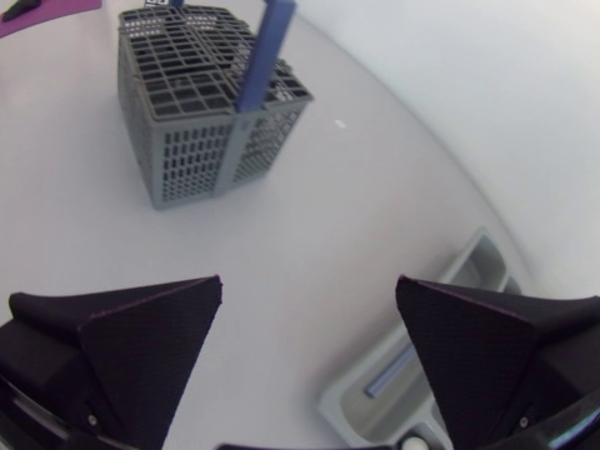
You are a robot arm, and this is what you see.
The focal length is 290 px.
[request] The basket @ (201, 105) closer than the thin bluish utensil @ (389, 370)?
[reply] Yep
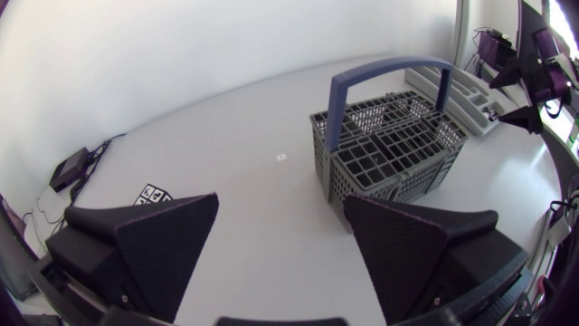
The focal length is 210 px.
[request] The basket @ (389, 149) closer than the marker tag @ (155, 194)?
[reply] Yep
